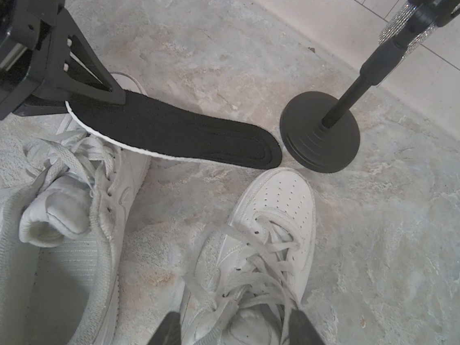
Question: To group a napkin with the microphone stand at column 321, row 140, which side of the photo, right or left, should it be placed on?
Answer: right

Question: Imagine wiping the image blank with a sideways stroke beginning at the right border. Does the microphone stand at column 321, row 140 vanish ahead of the centre point?
Answer: yes

Question: Would you agree or disagree with calling it a mistake to say the black insole at column 176, row 132 is left of the gripper from the camera's view?
Answer: disagree

